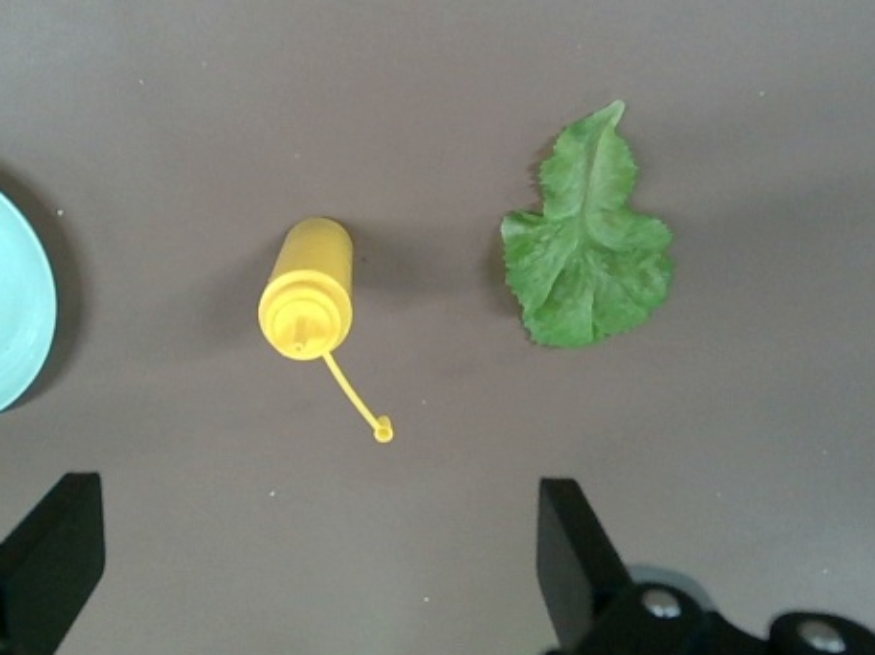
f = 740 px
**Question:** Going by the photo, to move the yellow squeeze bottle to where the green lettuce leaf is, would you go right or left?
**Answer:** right

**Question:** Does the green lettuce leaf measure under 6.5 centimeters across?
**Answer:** no

